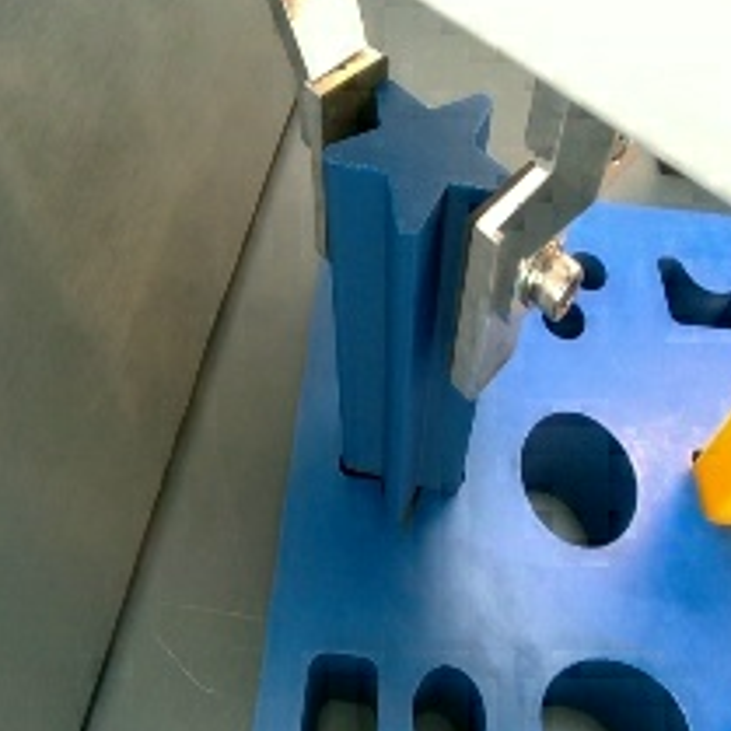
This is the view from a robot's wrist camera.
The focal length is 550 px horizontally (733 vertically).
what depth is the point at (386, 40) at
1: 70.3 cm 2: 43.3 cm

2

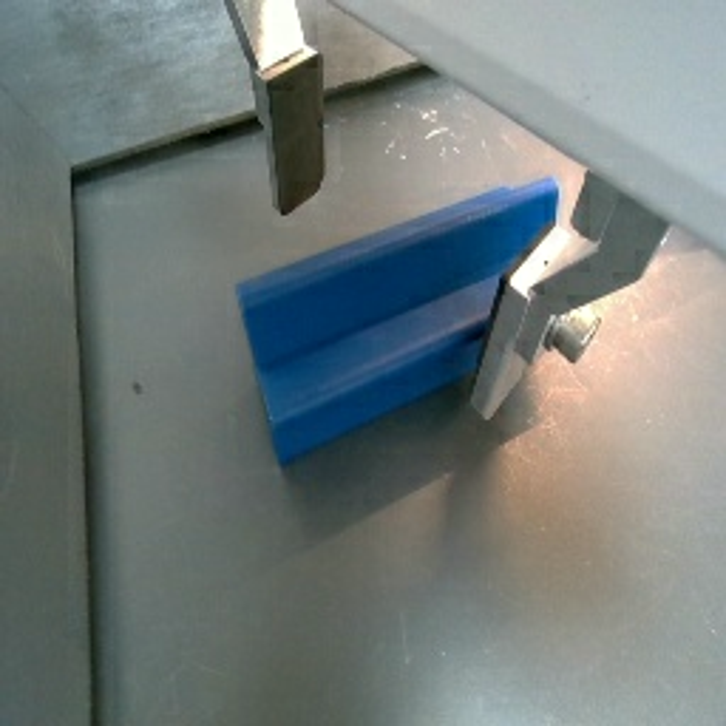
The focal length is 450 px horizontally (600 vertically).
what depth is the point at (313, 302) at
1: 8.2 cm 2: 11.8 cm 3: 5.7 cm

2

